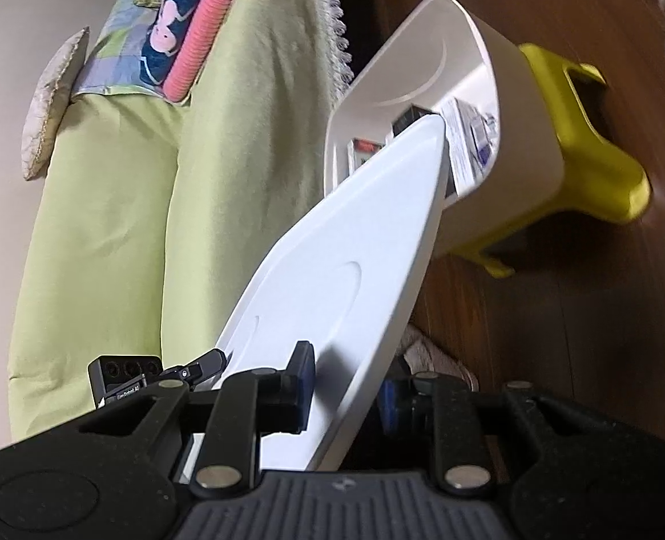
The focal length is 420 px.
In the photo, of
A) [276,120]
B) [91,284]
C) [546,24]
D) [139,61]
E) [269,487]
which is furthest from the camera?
[139,61]

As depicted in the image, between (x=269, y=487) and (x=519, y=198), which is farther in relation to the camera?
(x=519, y=198)

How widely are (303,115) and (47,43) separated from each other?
1.608 m

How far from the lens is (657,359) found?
0.369 metres

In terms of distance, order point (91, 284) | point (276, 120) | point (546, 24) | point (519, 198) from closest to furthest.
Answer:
1. point (519, 198)
2. point (546, 24)
3. point (276, 120)
4. point (91, 284)

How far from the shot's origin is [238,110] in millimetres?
716

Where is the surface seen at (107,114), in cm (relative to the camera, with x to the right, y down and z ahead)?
(-73.5, -49.5, 118.2)

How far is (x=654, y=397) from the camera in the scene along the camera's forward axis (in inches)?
14.30

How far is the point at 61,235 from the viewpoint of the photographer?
3.427 feet

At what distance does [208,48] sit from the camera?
1.078 metres

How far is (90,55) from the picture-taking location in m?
1.234

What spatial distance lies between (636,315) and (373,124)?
421 millimetres

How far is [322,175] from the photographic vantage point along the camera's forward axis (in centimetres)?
76.8

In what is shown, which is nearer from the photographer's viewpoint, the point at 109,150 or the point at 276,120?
the point at 276,120

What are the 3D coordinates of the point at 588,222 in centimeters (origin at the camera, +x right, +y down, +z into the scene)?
(32.8, -5.8, 47.7)

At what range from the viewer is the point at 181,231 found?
770mm

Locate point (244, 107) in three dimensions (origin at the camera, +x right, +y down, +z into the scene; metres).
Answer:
(-0.160, -0.292, 0.722)

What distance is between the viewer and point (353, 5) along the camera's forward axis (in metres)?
1.217

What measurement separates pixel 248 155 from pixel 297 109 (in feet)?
0.534

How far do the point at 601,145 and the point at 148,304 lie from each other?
1090 mm

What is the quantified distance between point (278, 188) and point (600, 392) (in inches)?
22.88

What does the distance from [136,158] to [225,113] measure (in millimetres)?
640

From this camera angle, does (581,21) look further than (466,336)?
No
